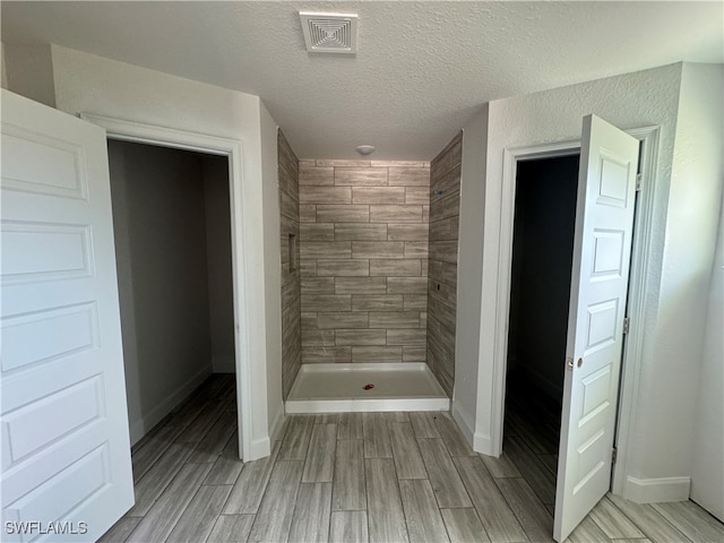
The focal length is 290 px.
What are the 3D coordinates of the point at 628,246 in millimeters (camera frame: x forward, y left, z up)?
(1538, -1424, 136)

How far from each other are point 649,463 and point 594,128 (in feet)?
6.14

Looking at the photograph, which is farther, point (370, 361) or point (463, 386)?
point (370, 361)

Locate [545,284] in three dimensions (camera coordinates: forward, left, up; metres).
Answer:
(3.04, -1.94, -0.14)

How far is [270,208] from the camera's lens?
2.15 meters

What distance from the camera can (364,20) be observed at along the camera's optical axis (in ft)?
3.91

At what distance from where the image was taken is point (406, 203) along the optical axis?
333 centimetres

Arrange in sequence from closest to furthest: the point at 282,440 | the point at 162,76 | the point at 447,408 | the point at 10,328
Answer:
1. the point at 10,328
2. the point at 162,76
3. the point at 282,440
4. the point at 447,408

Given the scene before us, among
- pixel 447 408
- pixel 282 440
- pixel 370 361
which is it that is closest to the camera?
pixel 282 440

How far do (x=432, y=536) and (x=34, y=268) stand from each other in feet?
7.20

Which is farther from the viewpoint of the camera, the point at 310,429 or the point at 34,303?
the point at 310,429

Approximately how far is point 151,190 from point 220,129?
1.12 meters

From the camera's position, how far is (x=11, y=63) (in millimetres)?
1383

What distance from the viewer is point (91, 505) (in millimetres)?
1400

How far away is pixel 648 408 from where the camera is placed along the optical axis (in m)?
1.61

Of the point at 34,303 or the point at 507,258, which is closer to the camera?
the point at 34,303

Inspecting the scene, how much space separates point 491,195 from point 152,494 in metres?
2.83

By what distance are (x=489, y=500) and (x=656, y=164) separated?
2069 millimetres

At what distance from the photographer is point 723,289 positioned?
1502mm

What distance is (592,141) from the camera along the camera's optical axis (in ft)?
4.10

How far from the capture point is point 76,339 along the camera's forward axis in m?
1.33

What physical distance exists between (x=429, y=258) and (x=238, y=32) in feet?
8.66

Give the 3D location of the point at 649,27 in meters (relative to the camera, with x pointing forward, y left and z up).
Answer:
(1.21, -1.21, 1.02)
